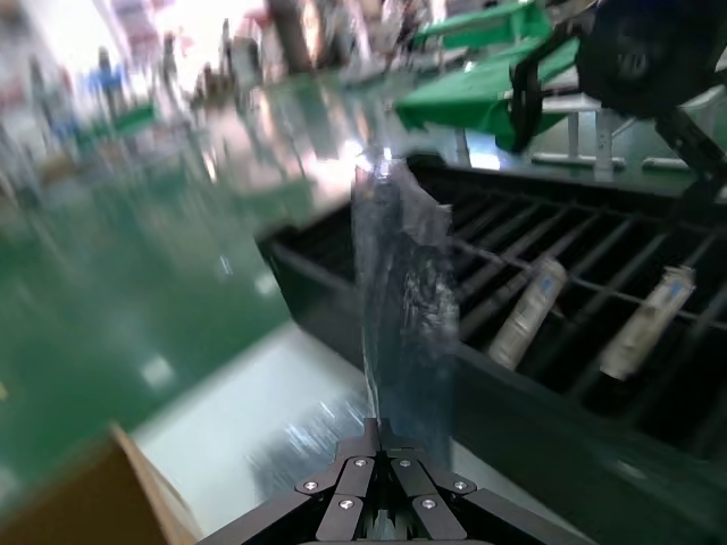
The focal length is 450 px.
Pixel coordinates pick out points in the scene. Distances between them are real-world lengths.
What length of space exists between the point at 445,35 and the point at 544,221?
5.34 meters

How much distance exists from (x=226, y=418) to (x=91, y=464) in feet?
0.71

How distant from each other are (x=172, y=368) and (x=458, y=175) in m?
1.81

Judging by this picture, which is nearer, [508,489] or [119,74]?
[508,489]

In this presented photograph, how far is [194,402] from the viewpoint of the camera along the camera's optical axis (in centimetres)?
61.8

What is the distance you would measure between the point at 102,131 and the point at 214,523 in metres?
6.78

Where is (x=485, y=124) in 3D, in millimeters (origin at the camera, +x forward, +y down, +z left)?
(1656, -545, -466)

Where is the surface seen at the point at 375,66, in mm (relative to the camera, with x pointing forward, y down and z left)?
(6322, -2906, -214)

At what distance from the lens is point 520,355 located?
1.279 ft

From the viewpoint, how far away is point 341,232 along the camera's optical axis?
67.5 cm

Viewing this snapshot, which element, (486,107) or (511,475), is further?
(486,107)

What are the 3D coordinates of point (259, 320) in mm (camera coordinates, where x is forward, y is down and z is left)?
(2174, 245, 491)

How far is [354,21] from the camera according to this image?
236.24 inches

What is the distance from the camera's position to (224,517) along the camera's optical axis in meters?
0.46

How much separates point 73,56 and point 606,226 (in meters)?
7.55

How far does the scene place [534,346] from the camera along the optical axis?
1.326 feet

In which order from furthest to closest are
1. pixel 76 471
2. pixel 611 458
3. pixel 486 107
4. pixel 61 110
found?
pixel 61 110 → pixel 486 107 → pixel 76 471 → pixel 611 458

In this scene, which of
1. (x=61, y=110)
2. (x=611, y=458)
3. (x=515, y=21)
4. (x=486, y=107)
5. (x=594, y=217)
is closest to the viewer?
(x=611, y=458)

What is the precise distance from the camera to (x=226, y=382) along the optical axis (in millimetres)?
639

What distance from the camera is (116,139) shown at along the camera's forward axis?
607.1cm

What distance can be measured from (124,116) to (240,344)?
5408mm

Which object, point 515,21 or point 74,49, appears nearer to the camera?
point 515,21

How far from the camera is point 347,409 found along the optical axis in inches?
20.46
